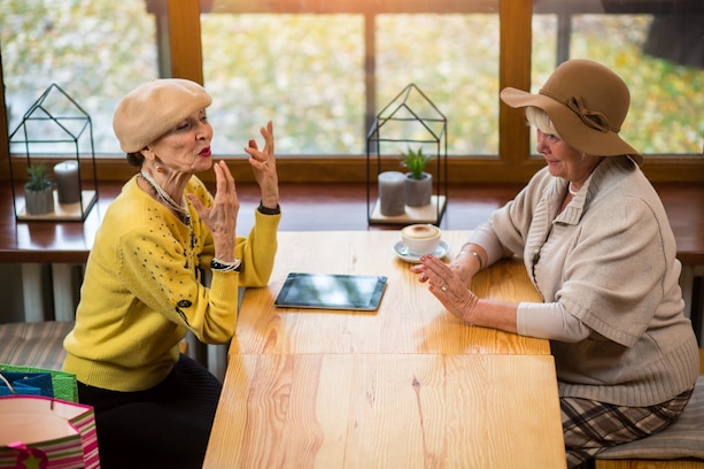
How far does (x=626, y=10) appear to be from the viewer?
3.60 m

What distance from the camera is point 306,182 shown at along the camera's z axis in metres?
3.81

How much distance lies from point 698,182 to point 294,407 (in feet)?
6.98

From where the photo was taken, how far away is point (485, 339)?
92.5 inches

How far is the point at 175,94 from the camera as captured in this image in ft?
8.00

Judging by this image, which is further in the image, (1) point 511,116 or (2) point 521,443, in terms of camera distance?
(1) point 511,116

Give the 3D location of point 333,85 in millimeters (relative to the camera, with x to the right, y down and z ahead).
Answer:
(-64, -520, 3770)

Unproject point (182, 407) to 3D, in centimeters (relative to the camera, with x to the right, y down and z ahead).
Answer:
(-41, 42, 260)

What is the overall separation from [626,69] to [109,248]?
2000 millimetres

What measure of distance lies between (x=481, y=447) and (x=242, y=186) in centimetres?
196

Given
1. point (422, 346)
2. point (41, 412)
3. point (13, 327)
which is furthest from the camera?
point (13, 327)

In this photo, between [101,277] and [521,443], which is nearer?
[521,443]

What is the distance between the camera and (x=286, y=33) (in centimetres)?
373

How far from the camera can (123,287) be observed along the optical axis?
8.03 feet

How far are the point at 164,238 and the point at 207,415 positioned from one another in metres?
0.48

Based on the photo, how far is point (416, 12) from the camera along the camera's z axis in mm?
3668

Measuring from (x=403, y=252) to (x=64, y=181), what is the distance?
121 cm

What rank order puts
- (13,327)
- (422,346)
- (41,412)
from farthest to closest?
(13,327) → (422,346) → (41,412)

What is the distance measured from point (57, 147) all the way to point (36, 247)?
779 millimetres

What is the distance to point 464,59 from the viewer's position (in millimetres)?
3708

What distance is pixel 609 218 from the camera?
7.85ft

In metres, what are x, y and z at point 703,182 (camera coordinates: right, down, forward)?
(1.20, -0.18, 3.70)

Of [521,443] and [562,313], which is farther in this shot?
[562,313]
